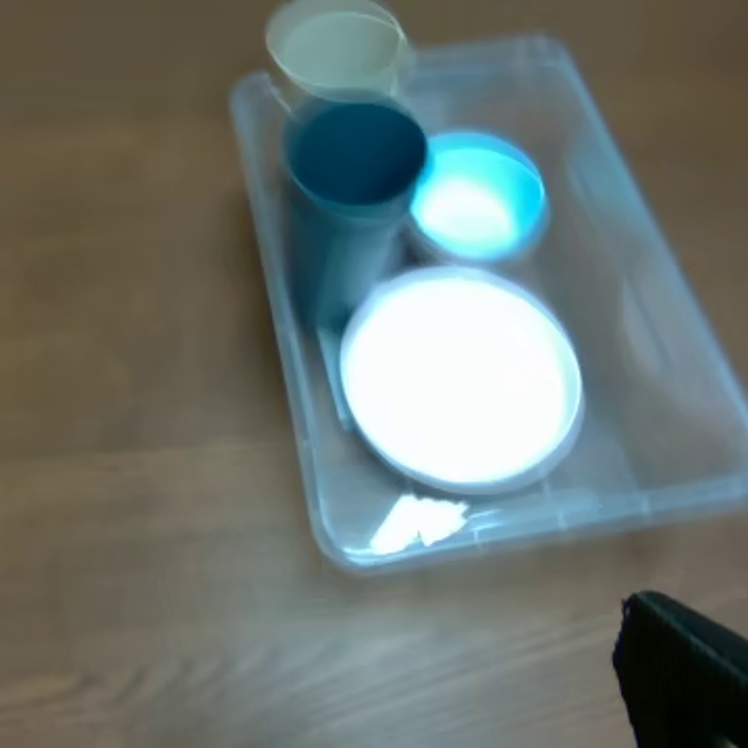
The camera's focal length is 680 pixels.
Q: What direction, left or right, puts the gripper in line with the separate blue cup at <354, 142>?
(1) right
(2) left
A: (1)
